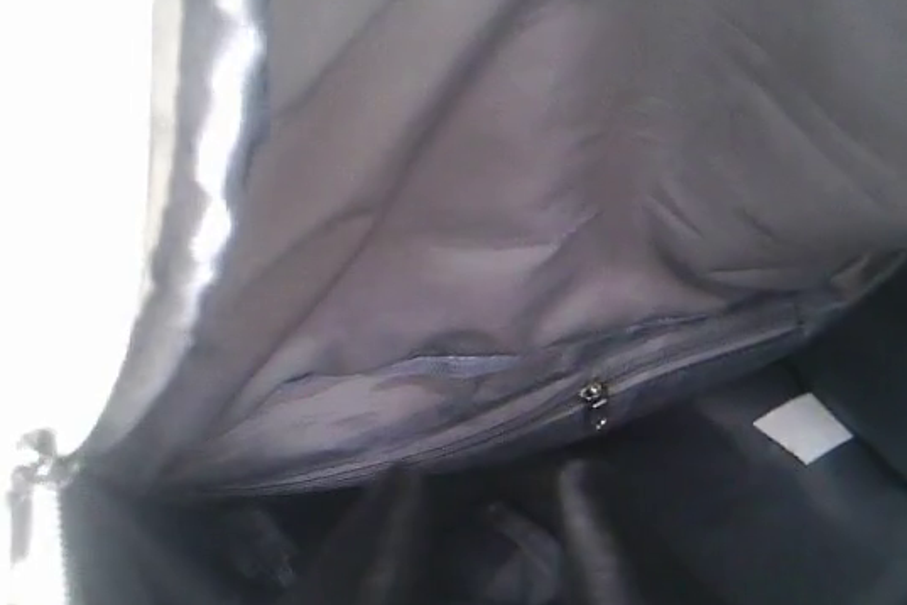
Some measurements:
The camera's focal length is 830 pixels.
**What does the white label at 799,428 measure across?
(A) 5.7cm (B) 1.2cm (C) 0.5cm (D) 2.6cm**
D

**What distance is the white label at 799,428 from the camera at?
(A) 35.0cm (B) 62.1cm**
A

